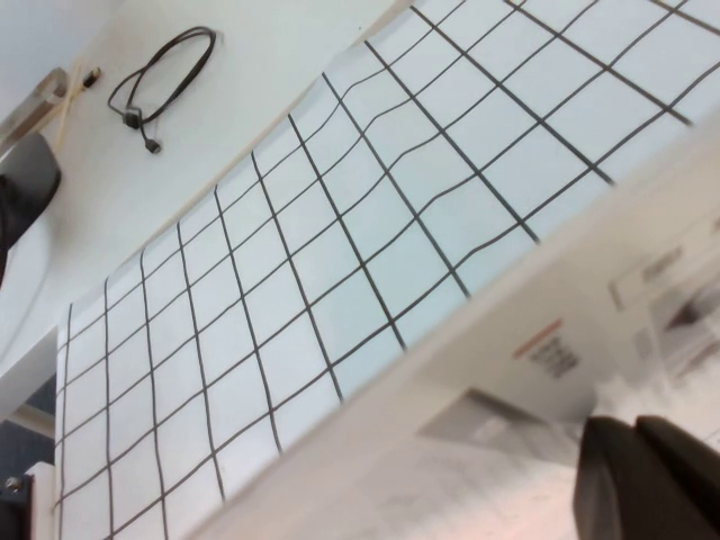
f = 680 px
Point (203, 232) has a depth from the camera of 518 mm.
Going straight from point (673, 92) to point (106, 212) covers 514 mm.
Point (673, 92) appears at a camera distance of 312 mm.
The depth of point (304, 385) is 366 mm.
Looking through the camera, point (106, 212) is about 655 mm away.
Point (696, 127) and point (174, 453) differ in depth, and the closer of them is point (696, 127).
